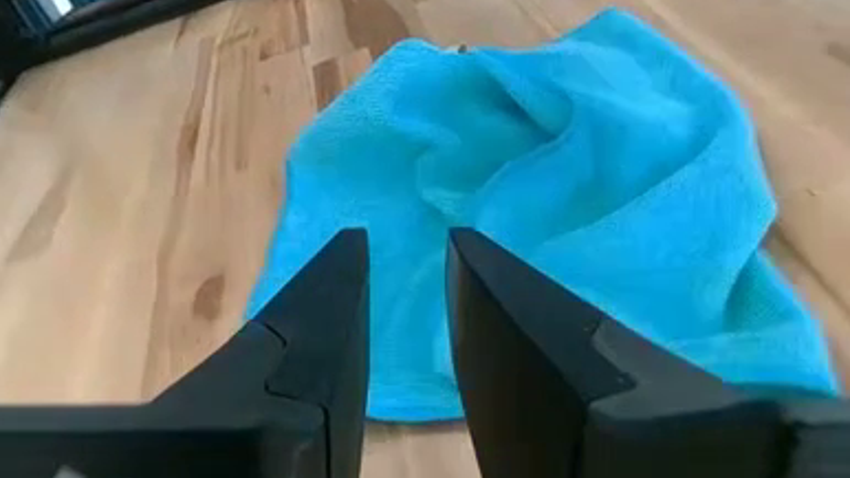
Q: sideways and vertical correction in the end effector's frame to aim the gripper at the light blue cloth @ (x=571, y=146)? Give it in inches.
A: 3.3 inches to the right, then 2.1 inches down
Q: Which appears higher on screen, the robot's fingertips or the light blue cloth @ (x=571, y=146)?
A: the light blue cloth @ (x=571, y=146)
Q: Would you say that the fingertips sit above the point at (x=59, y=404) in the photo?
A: yes
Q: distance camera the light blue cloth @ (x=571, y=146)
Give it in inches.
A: 11.8 inches
